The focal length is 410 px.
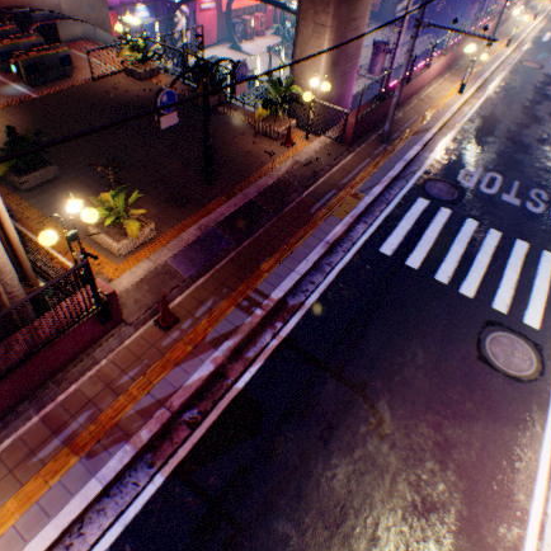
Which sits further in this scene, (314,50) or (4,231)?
(314,50)

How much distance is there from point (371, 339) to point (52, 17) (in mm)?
21426

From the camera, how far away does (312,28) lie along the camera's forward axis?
1252 centimetres

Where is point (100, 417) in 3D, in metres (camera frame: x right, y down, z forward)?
(-2.92, 2.31, 7.26)

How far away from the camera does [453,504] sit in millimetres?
7000

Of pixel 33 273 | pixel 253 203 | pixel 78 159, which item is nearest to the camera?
pixel 33 273

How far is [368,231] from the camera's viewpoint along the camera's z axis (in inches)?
448

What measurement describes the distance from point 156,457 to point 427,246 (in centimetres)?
826

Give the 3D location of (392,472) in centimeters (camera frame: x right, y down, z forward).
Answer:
(199, 324, 724)

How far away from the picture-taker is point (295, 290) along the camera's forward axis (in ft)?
31.9

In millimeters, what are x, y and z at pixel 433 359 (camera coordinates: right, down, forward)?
(3345, 1706, 8761)

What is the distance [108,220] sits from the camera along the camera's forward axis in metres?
8.79

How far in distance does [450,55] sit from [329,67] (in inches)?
411

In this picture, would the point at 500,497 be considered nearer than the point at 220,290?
Yes

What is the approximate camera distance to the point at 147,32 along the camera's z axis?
30368 mm

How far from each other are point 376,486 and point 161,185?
8.86 meters

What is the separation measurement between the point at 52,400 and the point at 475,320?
347 inches

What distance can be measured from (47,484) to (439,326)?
25.9 ft

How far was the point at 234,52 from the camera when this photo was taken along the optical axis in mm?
36367

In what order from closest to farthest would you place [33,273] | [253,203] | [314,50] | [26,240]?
[33,273]
[26,240]
[253,203]
[314,50]

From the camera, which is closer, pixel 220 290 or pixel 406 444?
pixel 406 444

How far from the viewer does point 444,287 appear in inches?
400

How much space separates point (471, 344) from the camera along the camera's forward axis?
29.8ft
